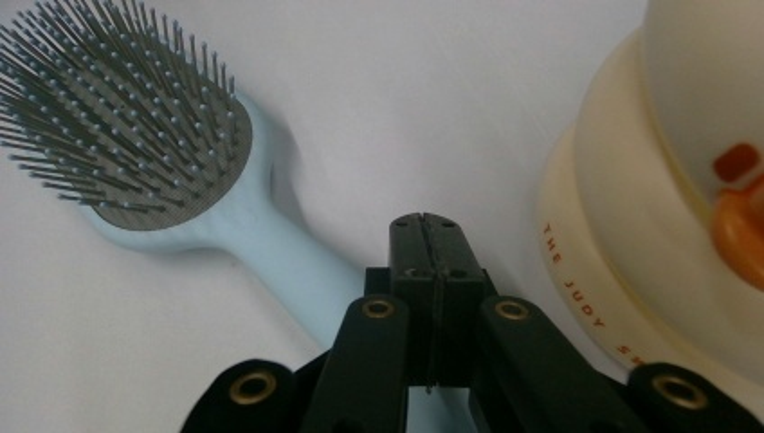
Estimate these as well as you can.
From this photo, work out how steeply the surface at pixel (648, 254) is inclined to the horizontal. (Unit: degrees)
83°.
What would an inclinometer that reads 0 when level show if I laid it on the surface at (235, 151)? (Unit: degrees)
23°.
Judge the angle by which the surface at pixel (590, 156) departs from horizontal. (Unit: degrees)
86°.
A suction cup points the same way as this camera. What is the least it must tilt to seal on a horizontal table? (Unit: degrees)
25°.
